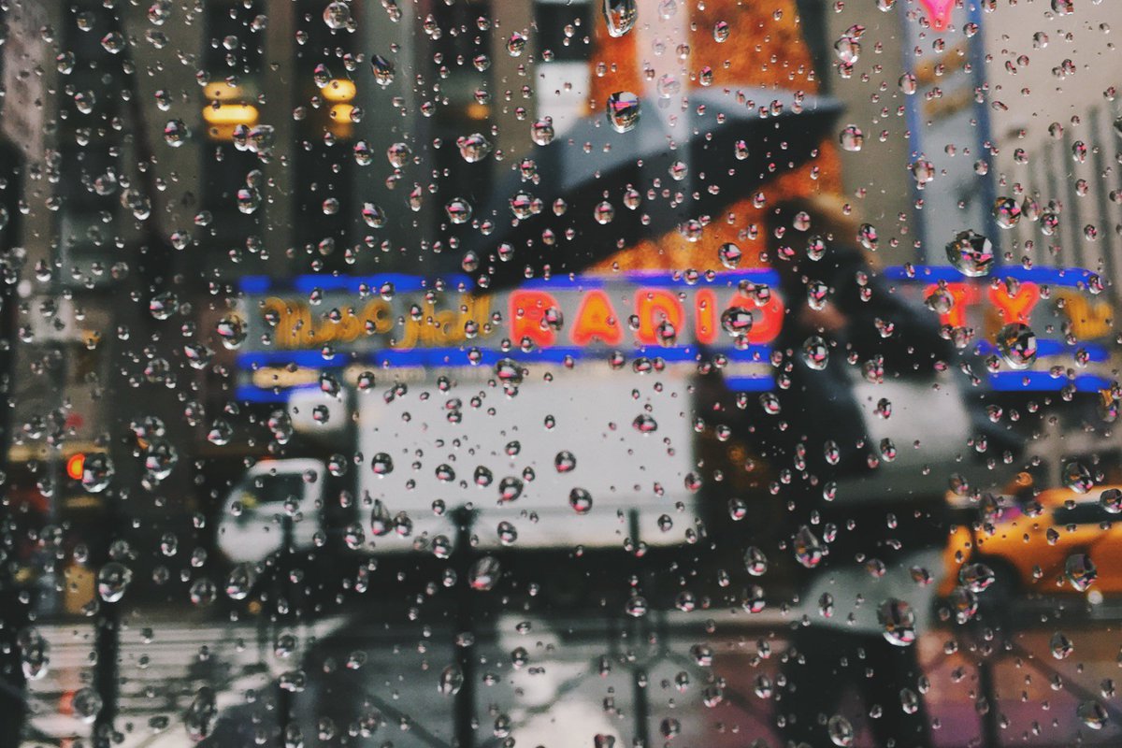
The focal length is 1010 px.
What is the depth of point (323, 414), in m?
2.40
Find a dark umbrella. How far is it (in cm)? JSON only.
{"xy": [640, 176], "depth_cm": 245.0}
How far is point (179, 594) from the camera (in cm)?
243.9
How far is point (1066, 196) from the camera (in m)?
2.50
